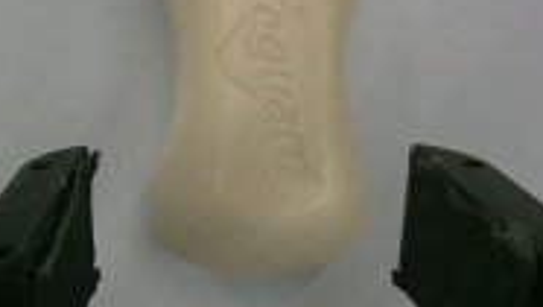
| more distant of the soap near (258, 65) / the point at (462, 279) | soap near (258, 65) |
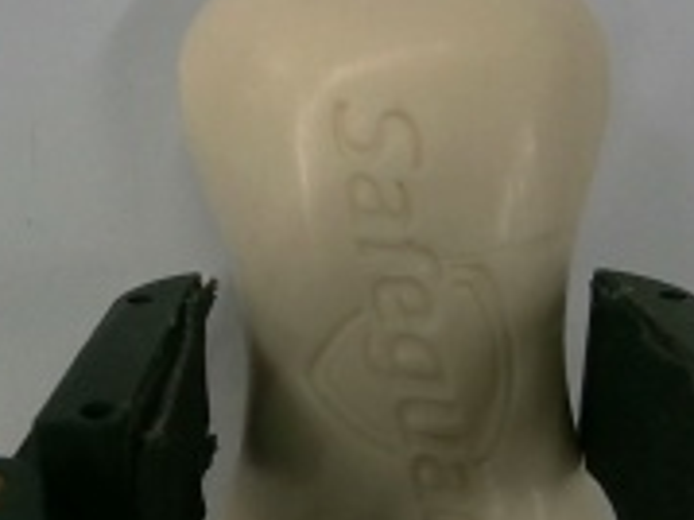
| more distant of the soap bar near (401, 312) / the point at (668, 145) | point at (668, 145) |
